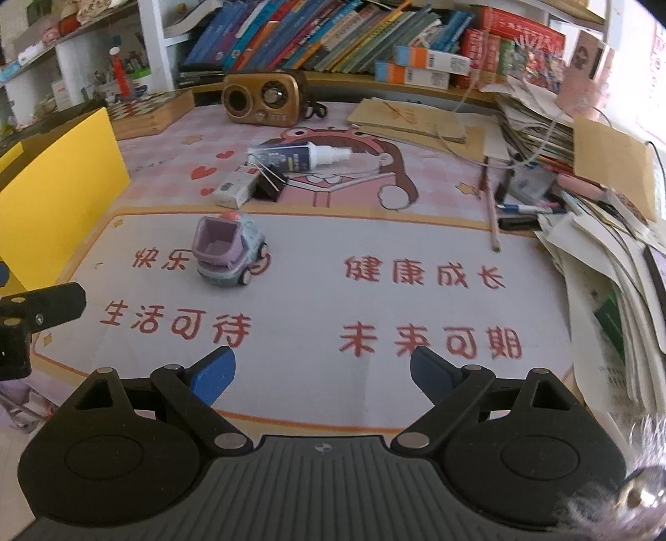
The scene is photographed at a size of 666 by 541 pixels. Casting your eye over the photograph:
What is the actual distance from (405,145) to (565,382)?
347 millimetres

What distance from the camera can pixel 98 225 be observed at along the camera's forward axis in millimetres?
296

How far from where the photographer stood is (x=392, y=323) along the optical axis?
0.687 feet

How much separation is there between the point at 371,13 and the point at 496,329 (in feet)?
1.994

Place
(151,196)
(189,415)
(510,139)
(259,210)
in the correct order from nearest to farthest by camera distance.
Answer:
(189,415) → (259,210) → (151,196) → (510,139)

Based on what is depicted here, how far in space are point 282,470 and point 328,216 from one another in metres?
0.256

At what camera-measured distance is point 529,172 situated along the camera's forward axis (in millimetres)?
327

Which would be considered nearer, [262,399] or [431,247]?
[262,399]

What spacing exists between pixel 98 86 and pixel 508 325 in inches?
44.43

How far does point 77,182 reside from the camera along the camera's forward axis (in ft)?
0.830

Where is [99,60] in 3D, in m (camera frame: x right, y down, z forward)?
(-0.712, -0.697, 0.621)

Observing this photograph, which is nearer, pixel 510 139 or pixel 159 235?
pixel 159 235

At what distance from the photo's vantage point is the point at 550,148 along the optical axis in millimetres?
329

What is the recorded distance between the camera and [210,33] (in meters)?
0.497

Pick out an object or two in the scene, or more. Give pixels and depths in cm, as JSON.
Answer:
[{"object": "toy truck", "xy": [229, 258], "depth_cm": 21.1}, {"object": "radio", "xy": [262, 97], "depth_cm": 40.1}, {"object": "small white box", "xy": [234, 189], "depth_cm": 29.3}, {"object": "printed mat", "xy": [374, 258], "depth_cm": 25.0}, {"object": "black binder clip", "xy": [271, 185], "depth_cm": 30.4}, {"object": "spray bottle", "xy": [300, 158], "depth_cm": 32.0}]

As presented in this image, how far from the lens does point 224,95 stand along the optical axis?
41.5 cm

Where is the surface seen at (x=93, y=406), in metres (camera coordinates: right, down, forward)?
(-0.063, 0.036, 0.063)

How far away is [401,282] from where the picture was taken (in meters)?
0.233
